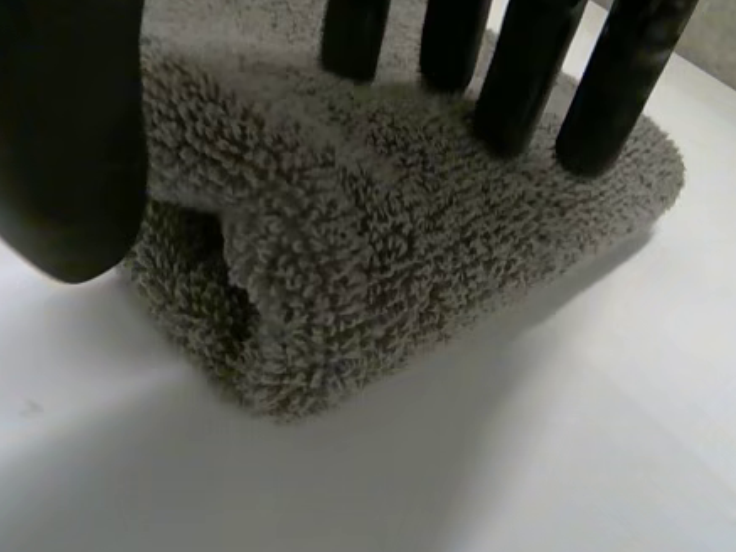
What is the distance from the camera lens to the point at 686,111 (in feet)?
1.670

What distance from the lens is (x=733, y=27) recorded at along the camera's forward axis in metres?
0.596

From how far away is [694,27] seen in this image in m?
0.614

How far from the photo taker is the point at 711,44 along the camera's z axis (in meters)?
0.612
